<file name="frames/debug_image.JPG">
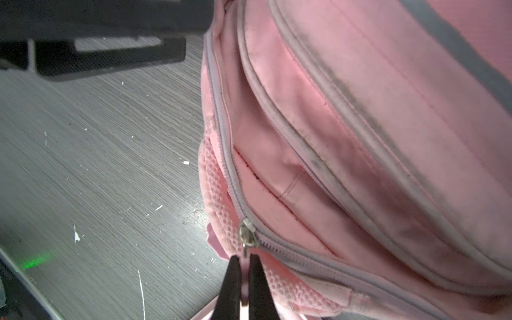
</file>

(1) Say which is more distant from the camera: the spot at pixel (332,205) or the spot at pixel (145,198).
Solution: the spot at pixel (145,198)
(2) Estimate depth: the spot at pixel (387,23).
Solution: 9.2 centimetres
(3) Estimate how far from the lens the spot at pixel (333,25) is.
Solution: 9.4 centimetres
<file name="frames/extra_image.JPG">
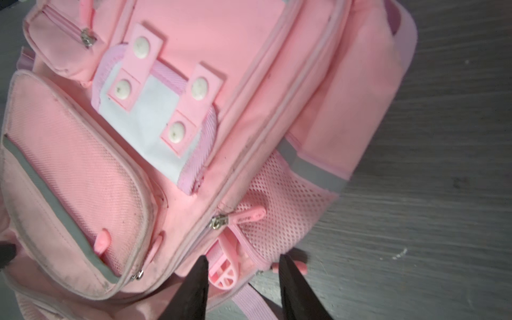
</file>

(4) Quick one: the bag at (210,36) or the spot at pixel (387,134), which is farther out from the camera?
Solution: the spot at pixel (387,134)
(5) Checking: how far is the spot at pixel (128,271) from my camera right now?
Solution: 14.5 centimetres
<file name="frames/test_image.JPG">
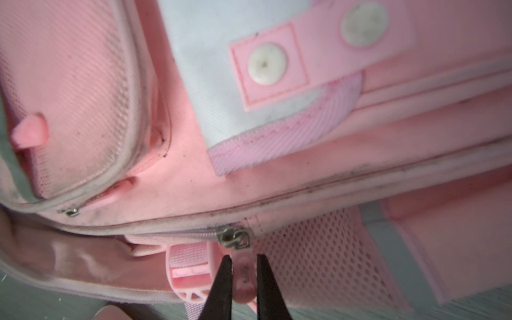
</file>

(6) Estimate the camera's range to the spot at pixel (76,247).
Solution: 11.6 centimetres
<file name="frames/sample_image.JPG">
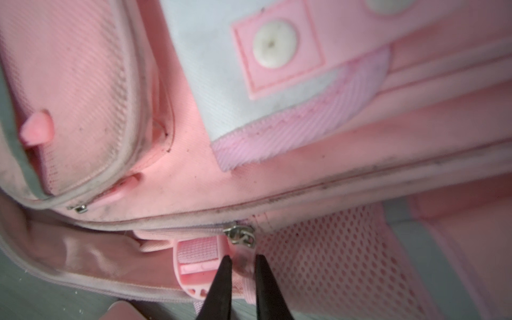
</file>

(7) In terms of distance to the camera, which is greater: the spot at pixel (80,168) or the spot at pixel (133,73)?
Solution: the spot at pixel (80,168)
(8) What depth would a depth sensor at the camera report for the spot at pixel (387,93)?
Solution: 5.1 centimetres
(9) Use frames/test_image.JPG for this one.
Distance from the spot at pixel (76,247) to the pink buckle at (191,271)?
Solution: 8.3 centimetres
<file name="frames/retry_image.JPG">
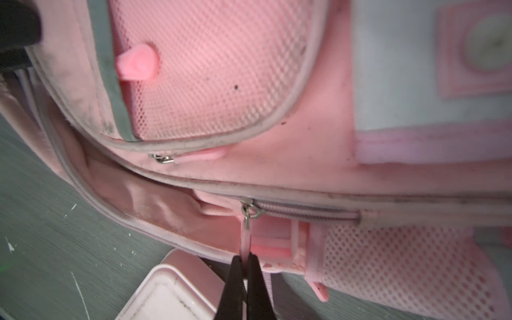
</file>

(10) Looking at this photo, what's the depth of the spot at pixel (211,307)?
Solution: 12.7 centimetres
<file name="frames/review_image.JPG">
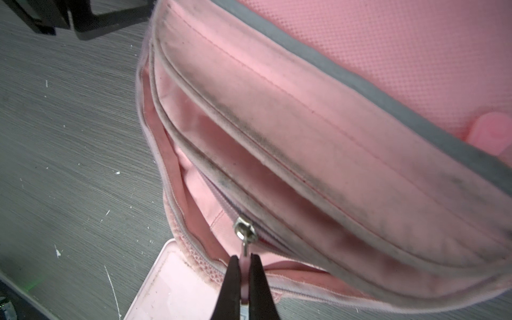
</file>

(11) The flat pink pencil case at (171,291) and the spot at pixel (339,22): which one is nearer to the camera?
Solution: the spot at pixel (339,22)
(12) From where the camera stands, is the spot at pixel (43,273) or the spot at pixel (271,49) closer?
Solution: the spot at pixel (271,49)
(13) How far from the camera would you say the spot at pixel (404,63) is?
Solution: 8.2 centimetres
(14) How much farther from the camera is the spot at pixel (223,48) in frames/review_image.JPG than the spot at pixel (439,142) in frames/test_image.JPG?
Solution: 3.6 centimetres
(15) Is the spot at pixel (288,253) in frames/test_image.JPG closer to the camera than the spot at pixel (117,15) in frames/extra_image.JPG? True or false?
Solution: true
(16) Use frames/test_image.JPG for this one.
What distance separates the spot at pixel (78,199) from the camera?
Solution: 9.1 centimetres
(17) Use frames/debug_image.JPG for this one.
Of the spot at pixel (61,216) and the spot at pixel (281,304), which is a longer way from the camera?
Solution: the spot at pixel (61,216)
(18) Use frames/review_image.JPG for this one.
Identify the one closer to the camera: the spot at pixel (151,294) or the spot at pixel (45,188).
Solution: the spot at pixel (151,294)
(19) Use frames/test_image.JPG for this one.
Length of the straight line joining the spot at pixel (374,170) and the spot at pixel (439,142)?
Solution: 2.1 centimetres
